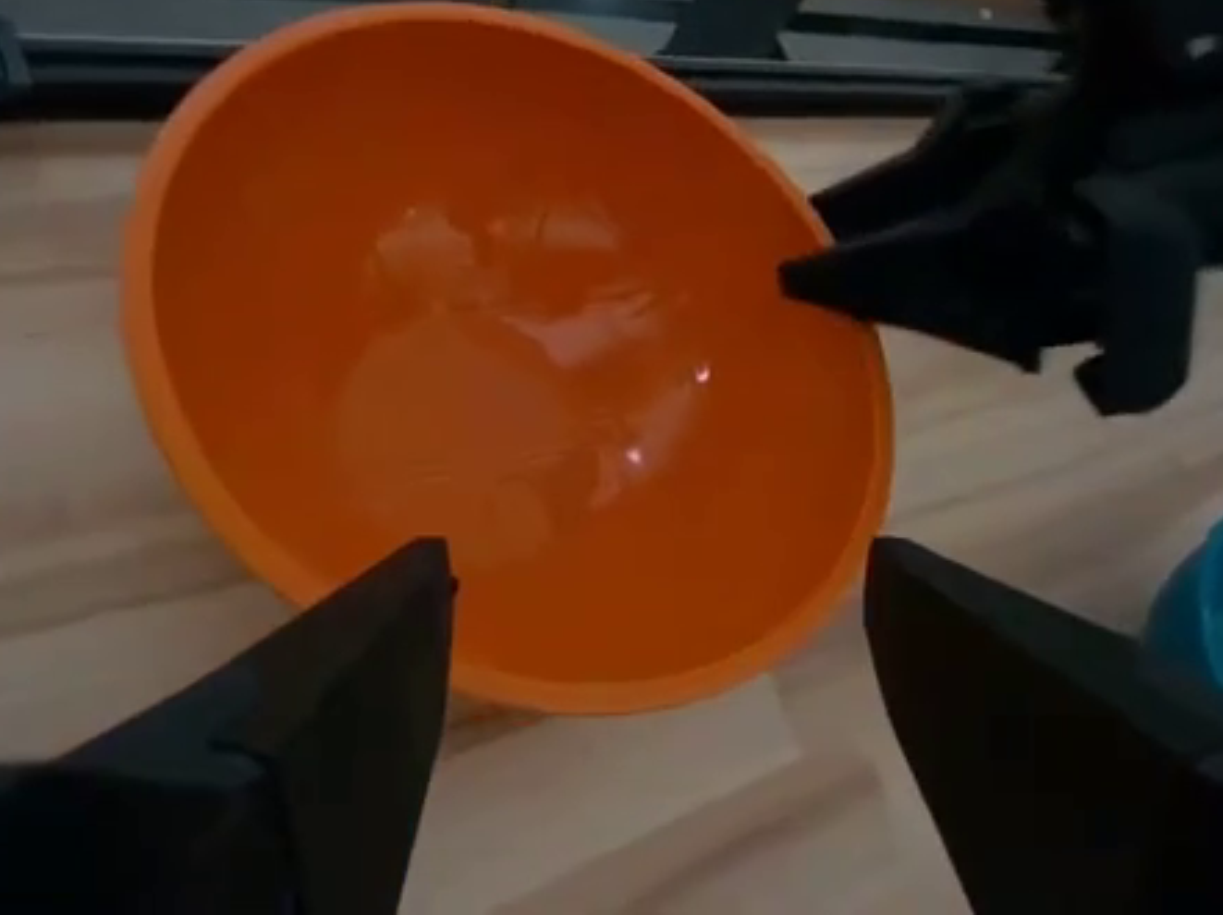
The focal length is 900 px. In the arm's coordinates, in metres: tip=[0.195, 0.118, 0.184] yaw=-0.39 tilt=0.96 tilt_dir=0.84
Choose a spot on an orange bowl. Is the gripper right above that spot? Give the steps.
Orange bowl: pixel (470, 342)
Spot straight below the gripper: (341, 794)
Offset right in the picture: about 0.018 m
Offset up in the picture: about 0.148 m
Picture right, in the arm's axes = (cos(yaw), sin(yaw)) = (cos(-0.39), sin(-0.39)) = (0.925, -0.380)
Picture up, in the arm's axes = (-sin(yaw), cos(yaw)) = (0.380, 0.925)
Move = offset right * picture right + offset up * picture up = 0.018 * (0.925, -0.380) + 0.148 * (0.380, 0.925) = (0.073, 0.130) m
Target = tip + move = (0.195, 0.118) + (0.073, 0.130) = (0.268, 0.248) m
Distance to move = sqrt(0.073^2 + 0.130^2) = 0.149 m
Lined up (within 0.02 m)? 0.149 >= 0.02, so no
